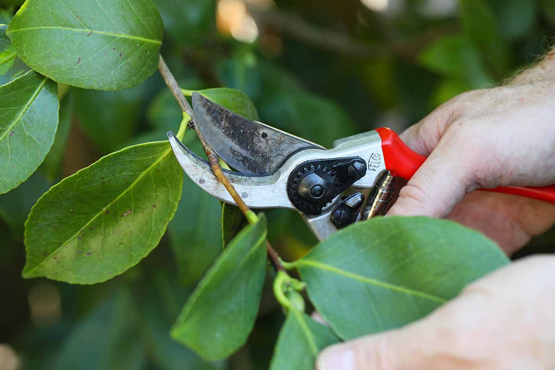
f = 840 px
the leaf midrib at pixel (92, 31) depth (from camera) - 34 centimeters
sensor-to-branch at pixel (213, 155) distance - 35 centimeters
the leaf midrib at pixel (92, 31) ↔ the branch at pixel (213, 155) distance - 7 centimeters
